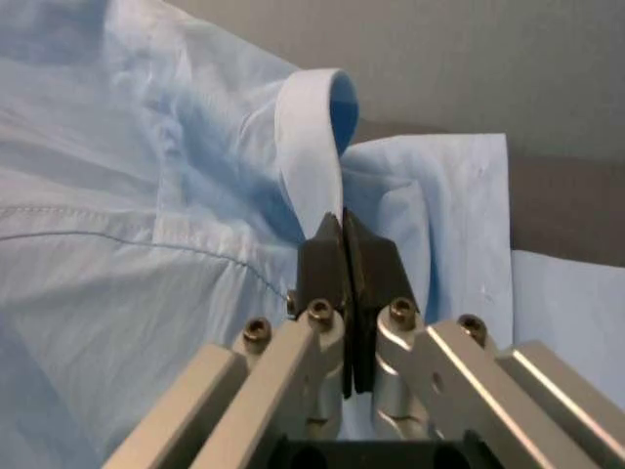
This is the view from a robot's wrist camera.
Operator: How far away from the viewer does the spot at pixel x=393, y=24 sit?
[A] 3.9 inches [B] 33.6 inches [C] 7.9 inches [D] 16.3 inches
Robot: [D]
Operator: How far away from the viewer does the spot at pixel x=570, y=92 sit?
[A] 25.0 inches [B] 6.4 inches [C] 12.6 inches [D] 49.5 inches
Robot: [C]
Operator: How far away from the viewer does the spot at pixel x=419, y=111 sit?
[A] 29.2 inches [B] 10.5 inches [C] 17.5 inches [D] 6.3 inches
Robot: [C]
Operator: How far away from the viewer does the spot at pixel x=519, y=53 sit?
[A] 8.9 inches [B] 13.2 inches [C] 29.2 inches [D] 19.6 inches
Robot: [B]
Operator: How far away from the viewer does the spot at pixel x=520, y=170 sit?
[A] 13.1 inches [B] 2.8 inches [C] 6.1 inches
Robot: [A]
